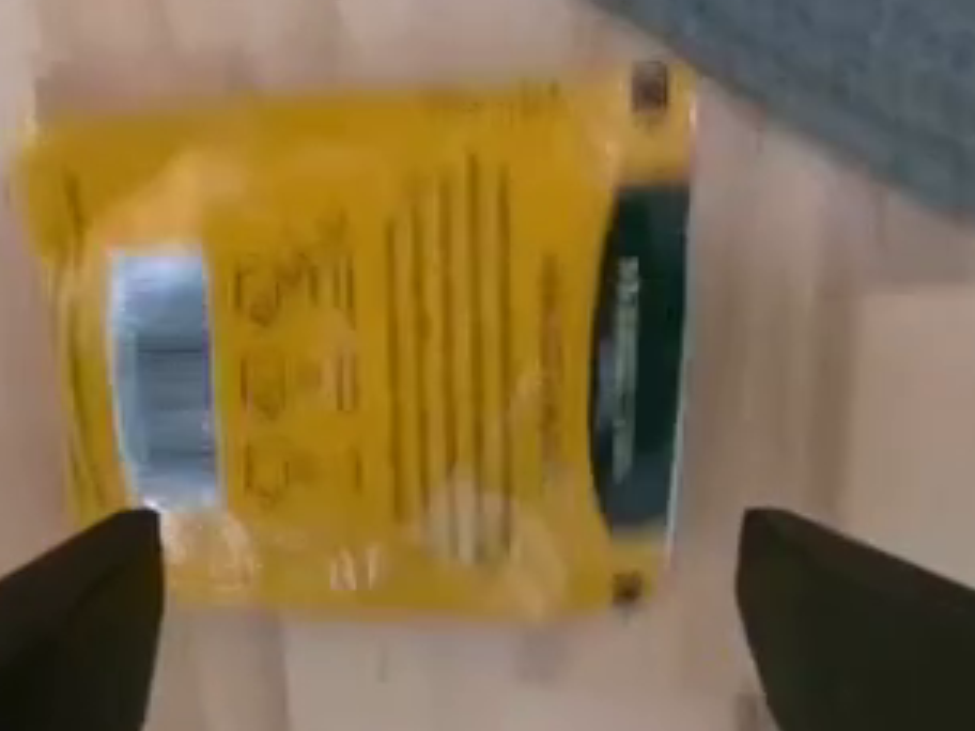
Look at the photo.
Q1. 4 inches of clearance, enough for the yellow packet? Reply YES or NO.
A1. YES.

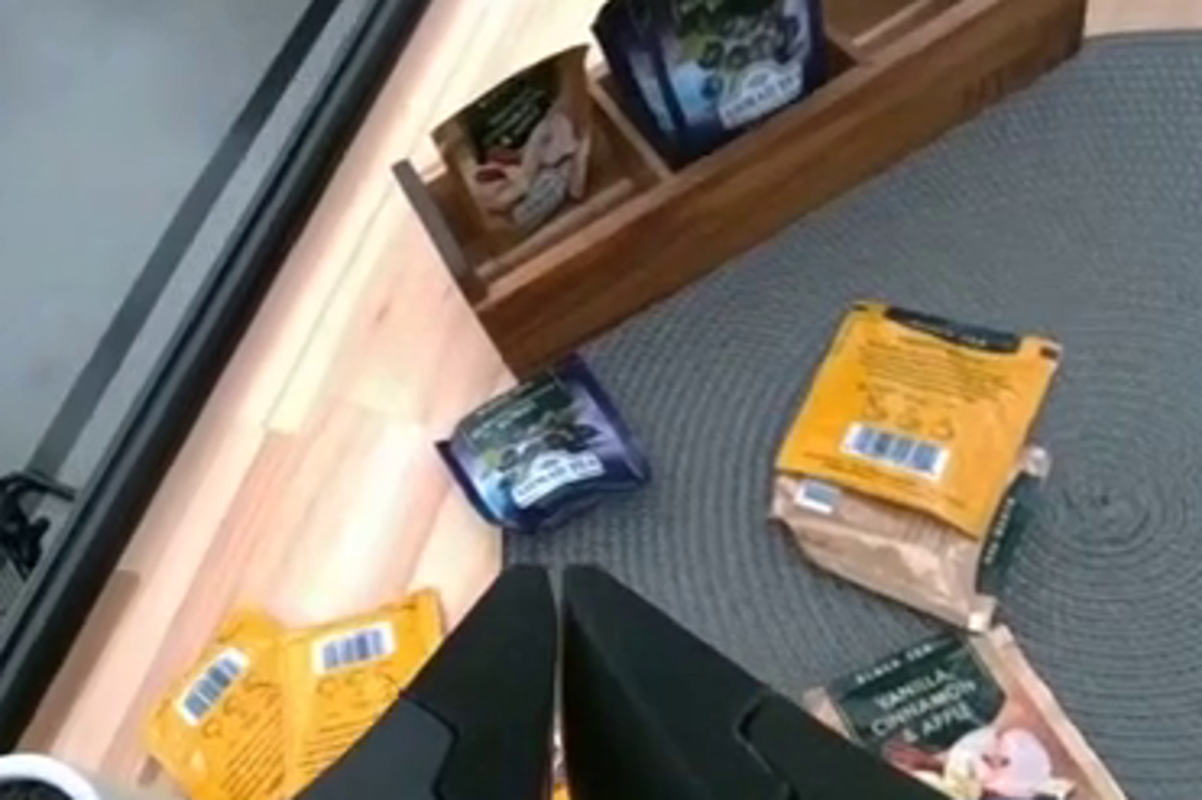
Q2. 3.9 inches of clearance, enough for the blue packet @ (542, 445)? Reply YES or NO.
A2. YES.

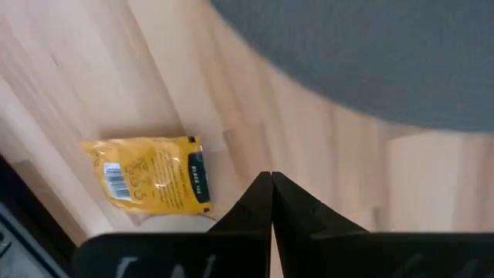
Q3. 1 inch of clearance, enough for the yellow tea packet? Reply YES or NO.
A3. NO.

